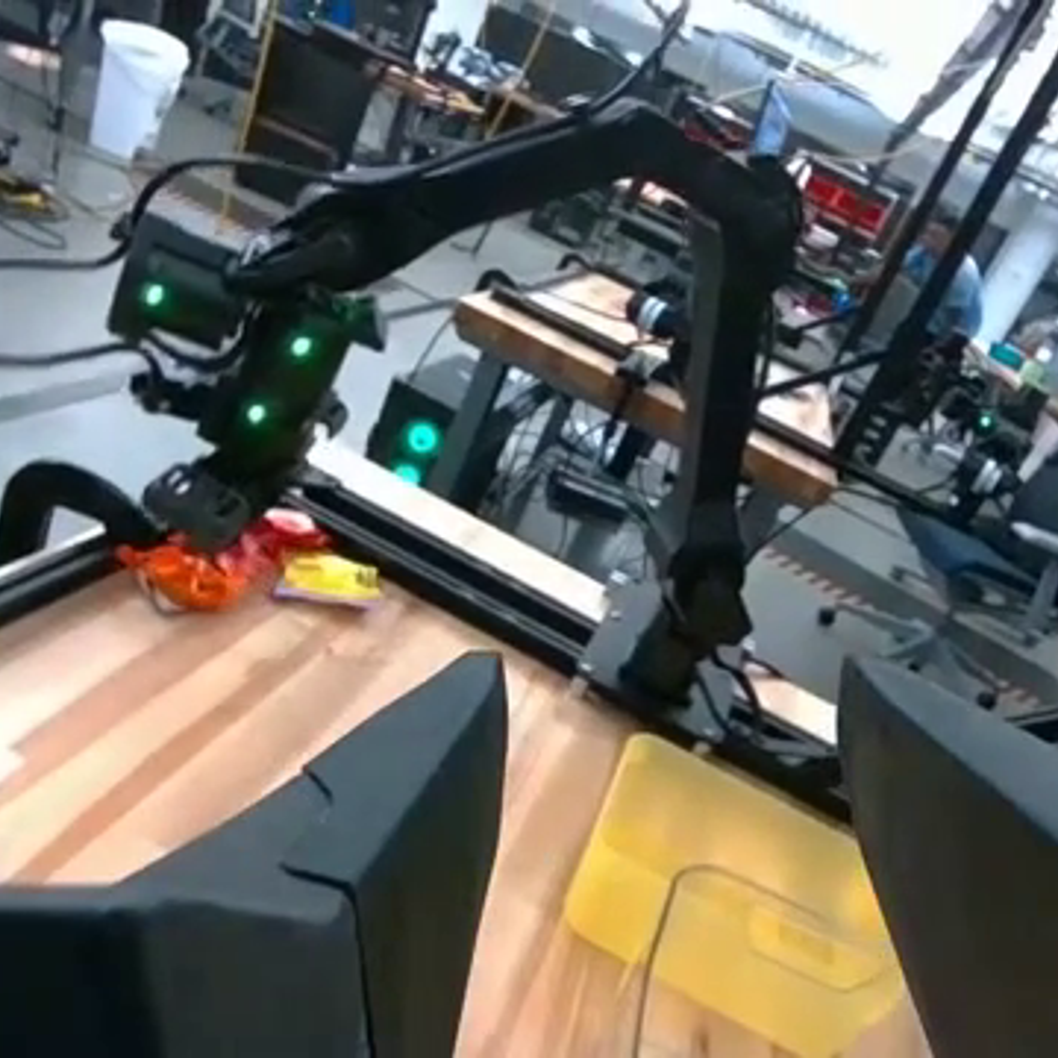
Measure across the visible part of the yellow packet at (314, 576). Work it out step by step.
Actual span ≈ 7.4 cm
Opposite edges: (279, 573), (379, 584)
Apparent span = √((379 - 279)² + (584 - 573)²) = 101 px
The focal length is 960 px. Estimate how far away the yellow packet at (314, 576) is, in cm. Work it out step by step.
Distance from the camera = focal length · actual span / apparent span = 960 · 7.4 / 101 = 70.3 cm
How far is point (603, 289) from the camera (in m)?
2.274
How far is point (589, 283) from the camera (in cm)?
229.0
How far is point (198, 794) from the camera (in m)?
0.510
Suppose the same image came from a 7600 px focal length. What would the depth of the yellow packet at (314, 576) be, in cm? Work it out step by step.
Distance from the camera = focal length · actual span / apparent span = 7600 · 7.4 / 101 = 556.8 cm
